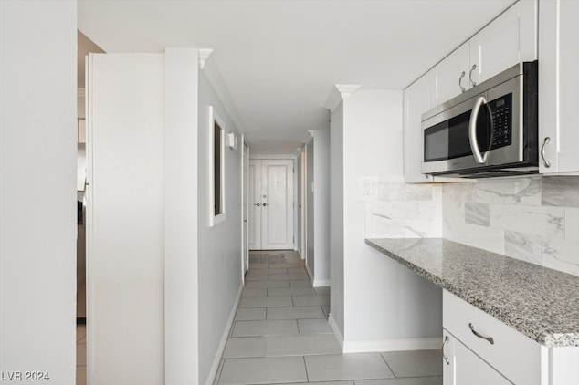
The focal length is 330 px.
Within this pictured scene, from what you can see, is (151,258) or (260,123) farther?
(260,123)

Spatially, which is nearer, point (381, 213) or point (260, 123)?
point (381, 213)

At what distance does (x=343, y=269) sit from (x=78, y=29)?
2290 millimetres

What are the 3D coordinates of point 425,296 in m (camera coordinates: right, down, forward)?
(1.10, 0.85, 2.65)

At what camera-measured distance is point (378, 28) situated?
1.61 meters

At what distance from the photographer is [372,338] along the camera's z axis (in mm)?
2619

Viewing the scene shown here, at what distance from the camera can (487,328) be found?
115 cm

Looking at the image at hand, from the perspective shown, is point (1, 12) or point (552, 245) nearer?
point (1, 12)

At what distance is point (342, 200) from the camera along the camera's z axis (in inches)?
103

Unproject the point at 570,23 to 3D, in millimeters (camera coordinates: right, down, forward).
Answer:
(969, -585, 1124)

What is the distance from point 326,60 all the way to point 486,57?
0.86 metres

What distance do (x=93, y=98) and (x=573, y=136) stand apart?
2.21 meters

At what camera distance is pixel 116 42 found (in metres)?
1.72

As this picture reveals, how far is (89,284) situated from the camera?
6.03 feet

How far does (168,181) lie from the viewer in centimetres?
176

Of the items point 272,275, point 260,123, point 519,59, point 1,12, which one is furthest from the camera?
point 272,275

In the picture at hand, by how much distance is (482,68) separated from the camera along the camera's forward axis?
5.29 ft

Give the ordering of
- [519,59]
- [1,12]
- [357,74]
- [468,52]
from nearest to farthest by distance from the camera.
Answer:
1. [1,12]
2. [519,59]
3. [468,52]
4. [357,74]

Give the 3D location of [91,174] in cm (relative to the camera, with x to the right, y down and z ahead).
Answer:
(-110, -10, 182)

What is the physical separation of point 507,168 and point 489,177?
0.60m

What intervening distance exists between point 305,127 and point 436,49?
2.39m

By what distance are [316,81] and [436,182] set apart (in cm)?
120

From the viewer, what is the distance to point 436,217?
2.62 m
